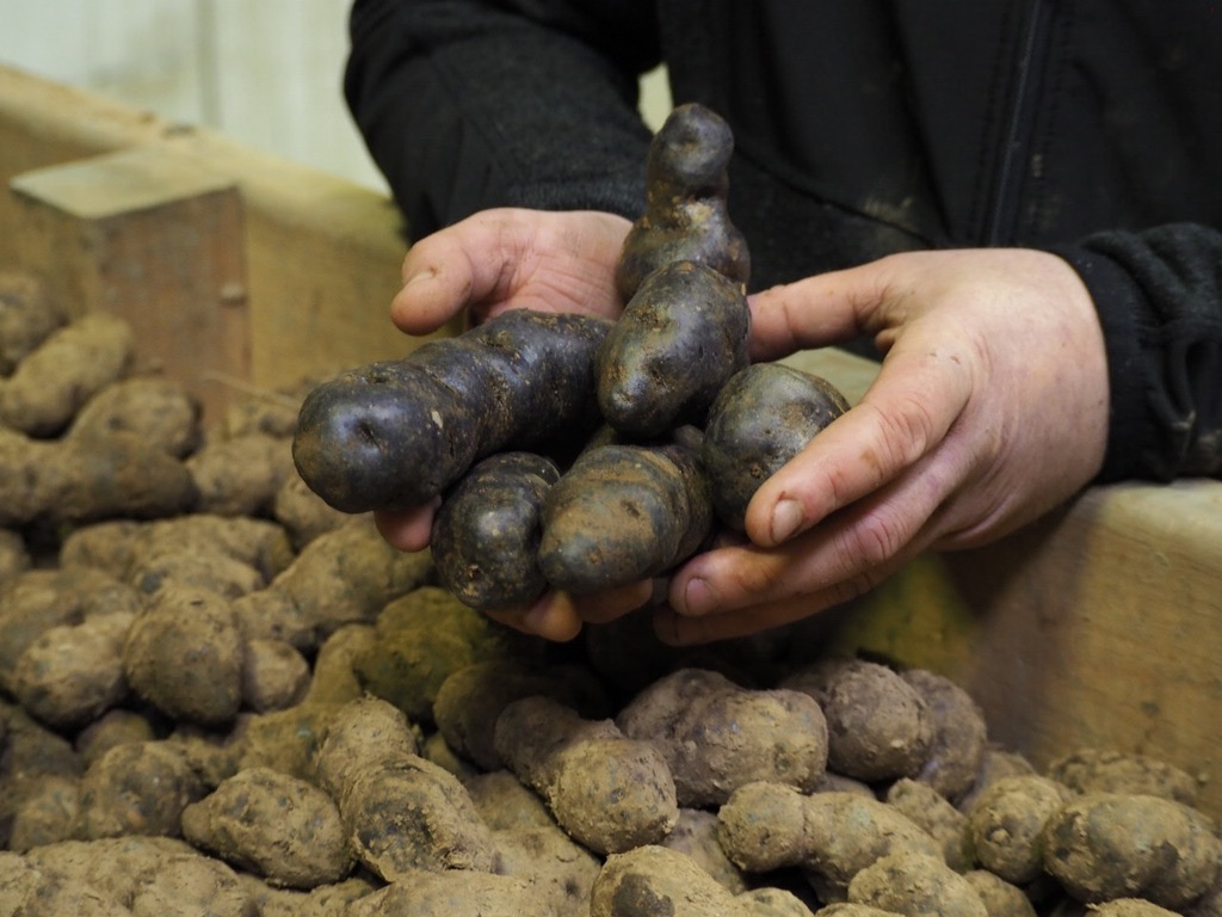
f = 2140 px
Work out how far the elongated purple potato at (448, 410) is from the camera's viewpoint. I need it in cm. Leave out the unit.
59.0
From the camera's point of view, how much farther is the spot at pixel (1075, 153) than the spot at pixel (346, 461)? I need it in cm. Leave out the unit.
18.2
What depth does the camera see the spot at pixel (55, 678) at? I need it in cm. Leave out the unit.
68.9
